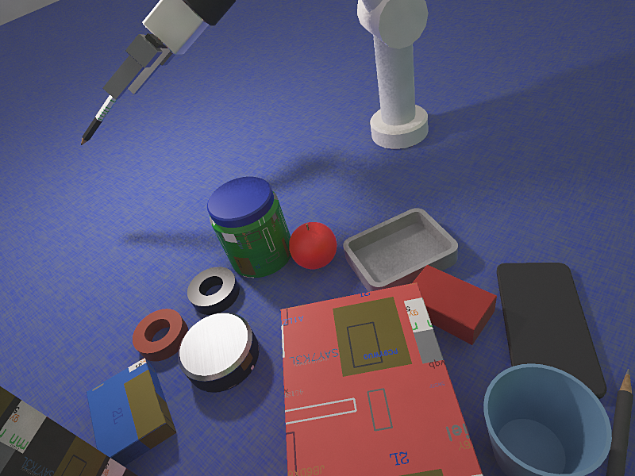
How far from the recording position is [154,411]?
1.446 ft

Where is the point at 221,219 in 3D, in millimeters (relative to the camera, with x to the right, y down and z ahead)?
(-113, -22, 507)

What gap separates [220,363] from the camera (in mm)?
455

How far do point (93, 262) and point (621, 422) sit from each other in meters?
0.682

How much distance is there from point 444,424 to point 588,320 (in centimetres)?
21.7

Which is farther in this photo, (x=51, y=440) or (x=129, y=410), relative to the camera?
(x=129, y=410)

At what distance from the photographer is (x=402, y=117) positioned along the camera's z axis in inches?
27.31

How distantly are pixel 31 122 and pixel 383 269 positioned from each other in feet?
3.398

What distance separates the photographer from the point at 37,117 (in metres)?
1.114

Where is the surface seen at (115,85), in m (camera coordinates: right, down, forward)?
(-0.244, -0.184, 0.524)

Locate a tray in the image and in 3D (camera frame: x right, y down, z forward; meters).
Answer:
(399, 250), at (0.106, 0.016, 0.560)

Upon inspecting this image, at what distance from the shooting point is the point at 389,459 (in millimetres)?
331

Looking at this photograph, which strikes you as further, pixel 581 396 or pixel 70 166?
pixel 70 166

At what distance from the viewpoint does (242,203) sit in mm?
518

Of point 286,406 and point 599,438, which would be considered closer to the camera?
point 599,438

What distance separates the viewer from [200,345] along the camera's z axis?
476mm

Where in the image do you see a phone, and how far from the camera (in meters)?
(548,321), 0.446 meters

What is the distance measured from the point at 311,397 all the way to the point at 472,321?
0.181 meters

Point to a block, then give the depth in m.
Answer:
(455, 304), 0.456 m

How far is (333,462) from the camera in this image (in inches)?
13.28
